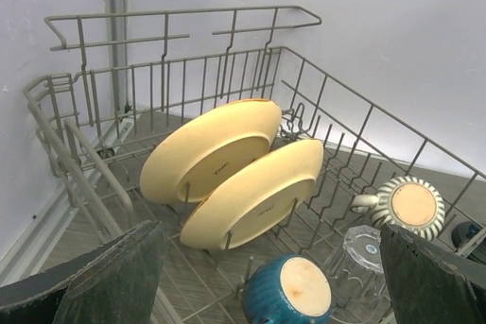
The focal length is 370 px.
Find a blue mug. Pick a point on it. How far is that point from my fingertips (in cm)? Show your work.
Where the fingertips would meet: pixel (272, 230), depth ≈ 14.9 cm
Blue mug: pixel (285, 298), depth ≈ 34.0 cm
Forward = object depth - fingertip depth = 34.0 - 14.9 = 19.1 cm
Right of the fingertips ≈ 0.7 cm
Down from the fingertips ≈ 8.6 cm
Straight-line distance = sqrt(forward^2 + right^2 + down^2) = sqrt(19.1^2 + 0.7^2 + 8.6^2) = 21.0 cm
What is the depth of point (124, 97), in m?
0.75
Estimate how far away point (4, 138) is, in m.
0.42
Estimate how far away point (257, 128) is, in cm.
42.9
